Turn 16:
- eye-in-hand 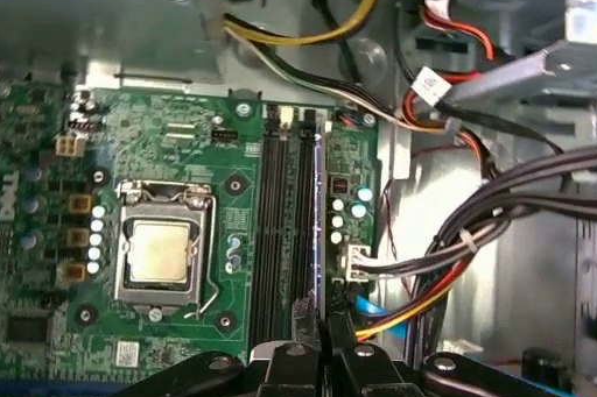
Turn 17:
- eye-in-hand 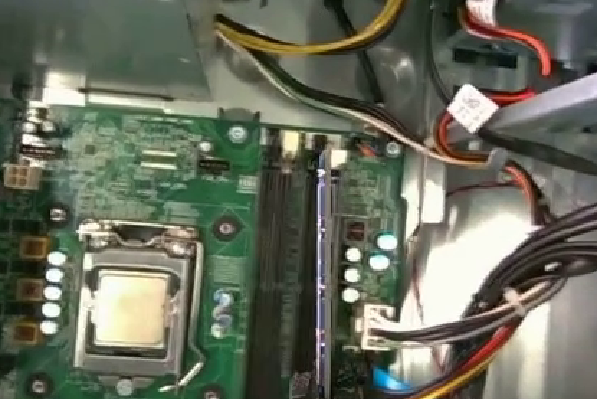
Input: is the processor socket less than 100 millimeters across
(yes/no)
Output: yes
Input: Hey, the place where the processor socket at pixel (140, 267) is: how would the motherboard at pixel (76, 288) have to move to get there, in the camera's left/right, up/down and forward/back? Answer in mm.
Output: 28 millimeters right, then 9 millimeters up, then 1 millimeter forward
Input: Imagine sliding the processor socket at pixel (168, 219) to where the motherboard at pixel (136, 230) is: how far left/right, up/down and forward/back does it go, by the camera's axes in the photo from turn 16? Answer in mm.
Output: 16 millimeters left, then 6 millimeters down, then 4 millimeters back
